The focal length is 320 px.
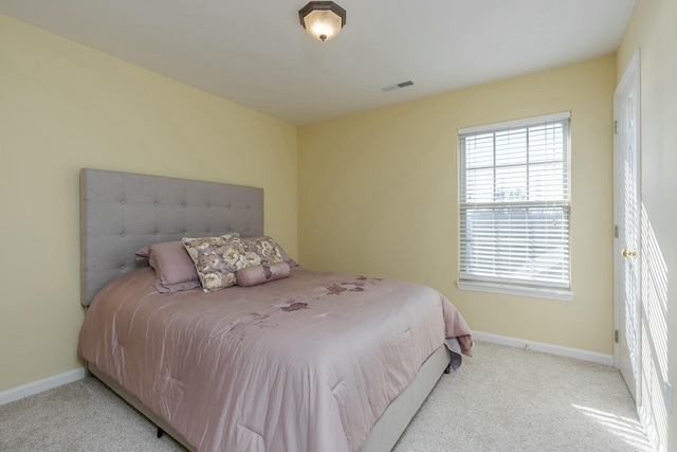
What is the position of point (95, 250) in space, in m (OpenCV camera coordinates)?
(-1.75, 0.18, 2.29)

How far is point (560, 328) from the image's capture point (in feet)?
8.85

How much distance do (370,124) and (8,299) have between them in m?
3.36

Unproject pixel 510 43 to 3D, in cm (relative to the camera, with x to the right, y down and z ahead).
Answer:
(124, -131, 229)

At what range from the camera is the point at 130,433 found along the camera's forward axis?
174 cm

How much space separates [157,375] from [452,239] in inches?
104

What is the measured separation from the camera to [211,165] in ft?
10.5

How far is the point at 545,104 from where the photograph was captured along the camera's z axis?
2699 millimetres

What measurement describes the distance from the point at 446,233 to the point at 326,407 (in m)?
2.42

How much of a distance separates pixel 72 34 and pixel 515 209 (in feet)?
12.1

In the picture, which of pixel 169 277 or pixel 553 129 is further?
pixel 553 129

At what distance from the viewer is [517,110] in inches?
111

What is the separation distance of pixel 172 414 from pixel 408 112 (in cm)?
319

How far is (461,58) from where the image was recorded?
248 cm

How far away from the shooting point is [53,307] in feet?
7.28

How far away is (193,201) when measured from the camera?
9.56ft

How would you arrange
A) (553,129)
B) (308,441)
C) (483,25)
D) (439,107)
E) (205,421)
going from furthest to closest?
(439,107) > (553,129) > (483,25) > (205,421) > (308,441)

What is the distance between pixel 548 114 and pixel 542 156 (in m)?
0.34

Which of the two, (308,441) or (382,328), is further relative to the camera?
(382,328)

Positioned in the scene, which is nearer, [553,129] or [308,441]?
[308,441]

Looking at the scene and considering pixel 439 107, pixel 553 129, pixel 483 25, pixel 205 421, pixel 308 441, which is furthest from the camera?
pixel 439 107

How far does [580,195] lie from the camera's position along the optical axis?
259 cm

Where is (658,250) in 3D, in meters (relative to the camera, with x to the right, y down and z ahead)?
(1.52, 0.12, 1.50)
